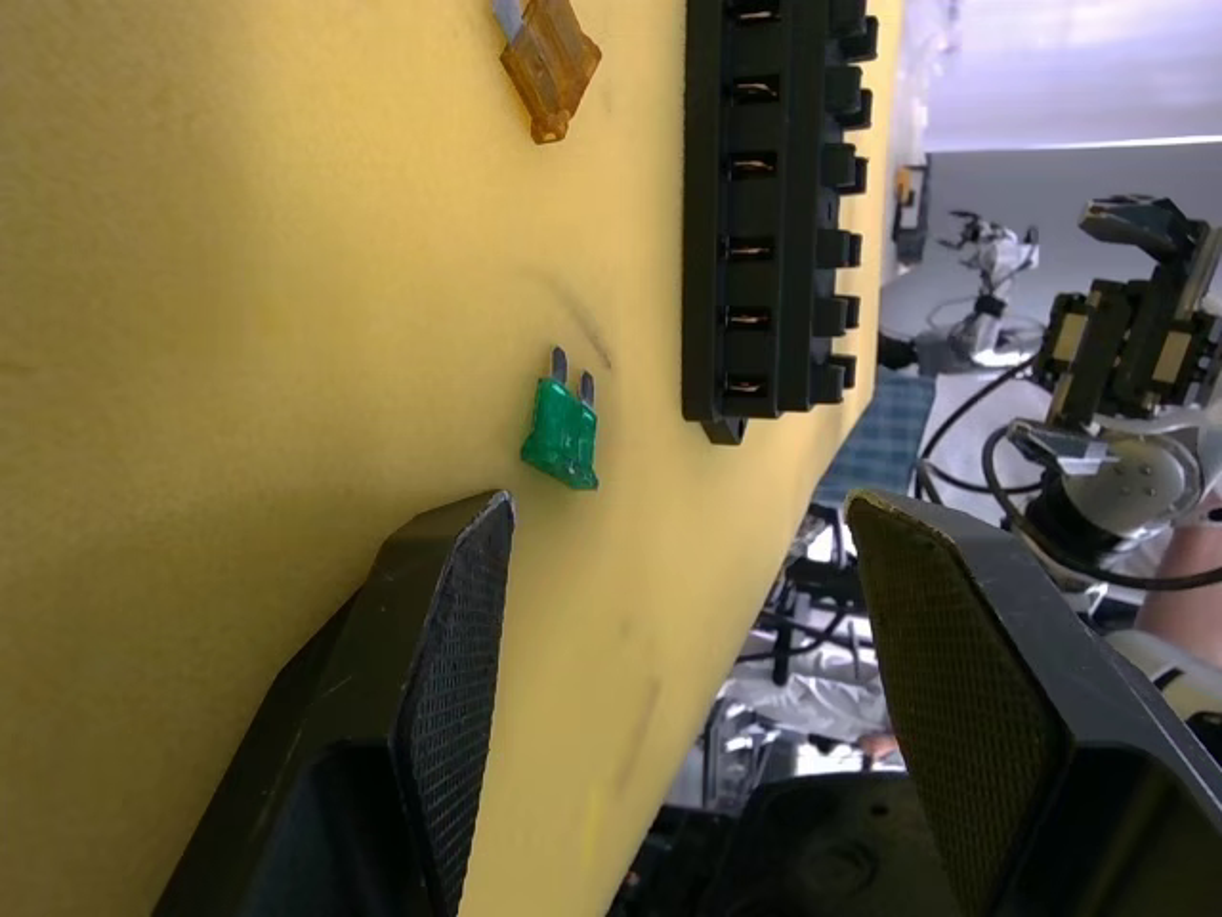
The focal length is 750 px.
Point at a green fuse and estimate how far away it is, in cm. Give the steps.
Pixel: (564, 430)
Endpoints: (556, 346), (560, 480)
Apparent size = √((560 - 556)² + (480 - 346)²) = 134 px
Real size ≈ 2.1 cm
Distance = focal length × real size / apparent size = 750 × 2.1 / 134 = 11.8 cm
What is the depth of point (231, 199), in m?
0.066
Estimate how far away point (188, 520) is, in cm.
6.5
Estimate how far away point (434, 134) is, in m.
0.089
